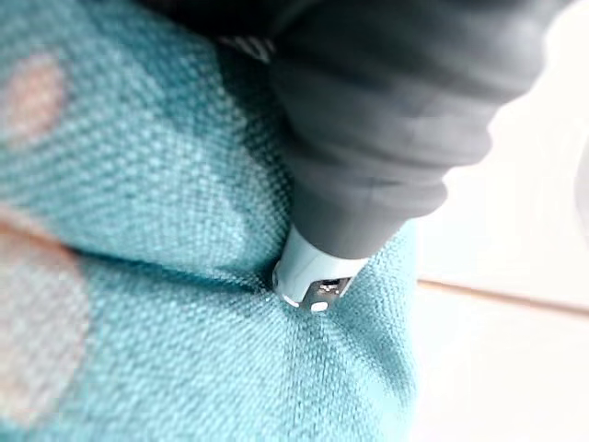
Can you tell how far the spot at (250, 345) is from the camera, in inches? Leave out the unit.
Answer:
3.9
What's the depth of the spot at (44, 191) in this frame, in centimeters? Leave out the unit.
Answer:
6.6
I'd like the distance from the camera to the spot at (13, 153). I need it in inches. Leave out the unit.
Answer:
2.4
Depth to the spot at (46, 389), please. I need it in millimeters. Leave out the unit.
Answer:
67
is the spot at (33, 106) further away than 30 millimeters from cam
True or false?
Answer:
True.
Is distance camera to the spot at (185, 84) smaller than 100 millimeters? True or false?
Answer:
True.
